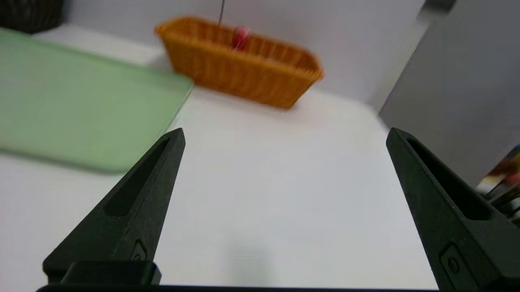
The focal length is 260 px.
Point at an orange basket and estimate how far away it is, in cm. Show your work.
Pixel: (266, 74)
Endpoints: (162, 41), (312, 83)
Size in the image = √((312 - 162)² + (83 - 41)²) = 156 px
True size ≈ 25.0 cm
Depth = focal length × true size / size in the image = 260 × 25.0 / 156 = 41.7 cm
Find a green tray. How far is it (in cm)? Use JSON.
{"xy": [91, 106], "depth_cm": 33.7}
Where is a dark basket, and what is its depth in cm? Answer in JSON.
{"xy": [31, 16], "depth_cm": 45.7}
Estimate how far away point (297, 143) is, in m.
0.401
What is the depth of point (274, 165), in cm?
34.1
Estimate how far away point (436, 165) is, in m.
0.091
